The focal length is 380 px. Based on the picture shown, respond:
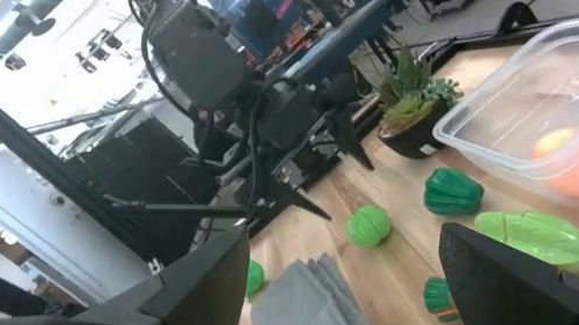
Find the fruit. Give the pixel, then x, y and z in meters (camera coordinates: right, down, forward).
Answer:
(368, 226), at (0.089, 0.072, 0.416)

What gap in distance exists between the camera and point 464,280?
0.088 metres

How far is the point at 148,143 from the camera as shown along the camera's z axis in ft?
16.493

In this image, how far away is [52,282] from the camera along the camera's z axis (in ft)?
11.735

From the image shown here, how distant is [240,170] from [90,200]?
1.532 ft

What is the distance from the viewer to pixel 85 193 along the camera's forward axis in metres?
0.728

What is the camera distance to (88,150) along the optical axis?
465.1 cm

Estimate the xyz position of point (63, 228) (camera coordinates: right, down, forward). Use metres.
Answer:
(-2.163, 0.635, 3.681)

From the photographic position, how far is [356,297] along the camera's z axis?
1.268 feet

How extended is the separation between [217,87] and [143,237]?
20.96 inches

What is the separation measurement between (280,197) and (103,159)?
4.861m

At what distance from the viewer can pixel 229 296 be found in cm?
8.6

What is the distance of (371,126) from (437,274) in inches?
18.16

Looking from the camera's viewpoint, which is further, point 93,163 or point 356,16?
point 93,163

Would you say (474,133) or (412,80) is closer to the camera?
(474,133)

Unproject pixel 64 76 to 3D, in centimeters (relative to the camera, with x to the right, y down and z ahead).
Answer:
(-226.8, -86.1, 392.0)

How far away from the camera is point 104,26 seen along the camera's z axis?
3979 mm

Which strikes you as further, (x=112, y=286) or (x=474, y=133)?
(x=112, y=286)
